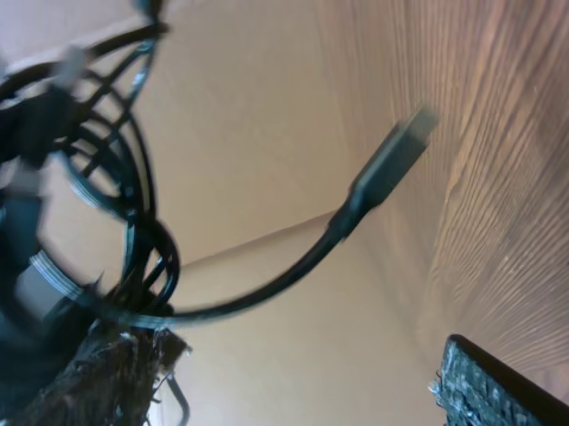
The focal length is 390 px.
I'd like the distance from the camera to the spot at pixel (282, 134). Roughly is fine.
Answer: Somewhere near 77 centimetres.
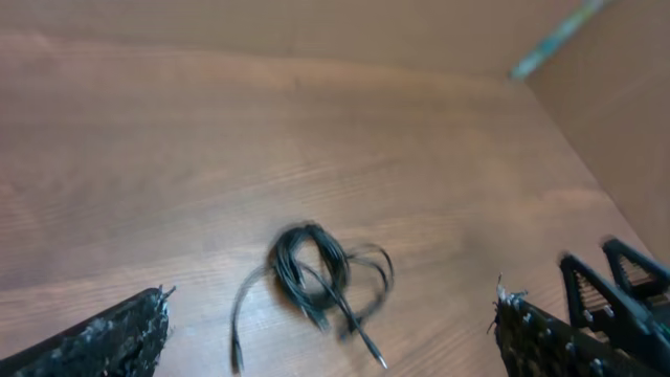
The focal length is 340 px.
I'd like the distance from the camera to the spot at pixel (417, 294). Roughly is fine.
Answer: Somewhere near 49 centimetres.
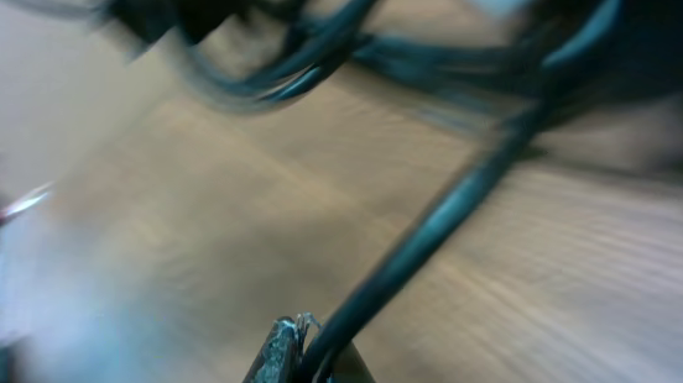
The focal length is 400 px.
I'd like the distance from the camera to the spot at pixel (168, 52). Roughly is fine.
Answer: Somewhere near 81 centimetres.
